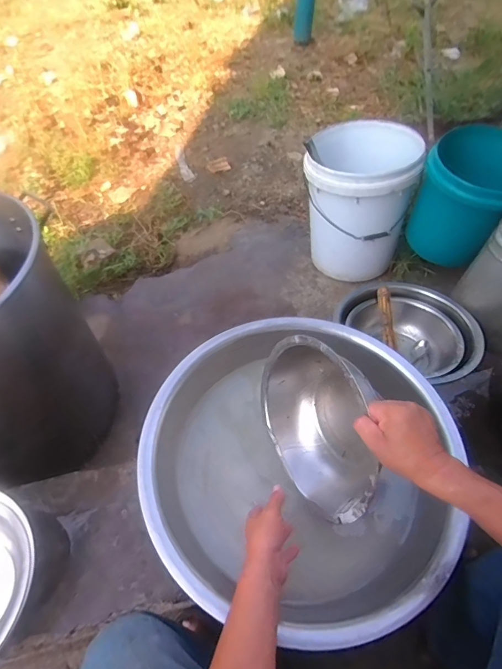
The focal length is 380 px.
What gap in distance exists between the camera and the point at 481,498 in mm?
387

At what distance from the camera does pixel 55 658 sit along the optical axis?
773 mm

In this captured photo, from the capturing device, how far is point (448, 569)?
49.0 centimetres

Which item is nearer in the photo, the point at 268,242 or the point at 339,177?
the point at 339,177

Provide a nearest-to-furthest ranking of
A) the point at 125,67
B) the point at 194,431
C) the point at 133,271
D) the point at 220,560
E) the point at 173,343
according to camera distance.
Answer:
the point at 220,560, the point at 194,431, the point at 173,343, the point at 133,271, the point at 125,67

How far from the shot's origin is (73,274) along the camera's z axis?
3.876 feet

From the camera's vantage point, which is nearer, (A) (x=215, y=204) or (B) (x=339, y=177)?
(B) (x=339, y=177)

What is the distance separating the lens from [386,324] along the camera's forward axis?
101.6 centimetres

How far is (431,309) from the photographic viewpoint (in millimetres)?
1033

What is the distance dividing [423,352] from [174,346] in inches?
26.84

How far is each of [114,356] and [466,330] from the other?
92.1 cm

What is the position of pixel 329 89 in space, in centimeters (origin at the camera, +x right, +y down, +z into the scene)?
(44.1, -137.2, 211.5)

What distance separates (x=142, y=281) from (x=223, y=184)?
607 mm

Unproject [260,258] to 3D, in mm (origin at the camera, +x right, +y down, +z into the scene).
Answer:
(34, -261, 1289)

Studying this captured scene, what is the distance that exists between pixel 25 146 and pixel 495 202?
1.89m

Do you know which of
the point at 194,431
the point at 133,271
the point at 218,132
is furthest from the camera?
the point at 218,132

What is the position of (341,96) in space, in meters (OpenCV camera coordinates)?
(0.502, -1.320, 2.087)

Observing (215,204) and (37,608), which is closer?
(37,608)

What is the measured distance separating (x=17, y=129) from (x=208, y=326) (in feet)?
5.12

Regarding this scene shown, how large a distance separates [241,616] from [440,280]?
42.29 inches

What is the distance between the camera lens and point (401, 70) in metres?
2.12

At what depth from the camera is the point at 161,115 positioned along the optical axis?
1.93 metres

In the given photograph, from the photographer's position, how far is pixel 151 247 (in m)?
1.33
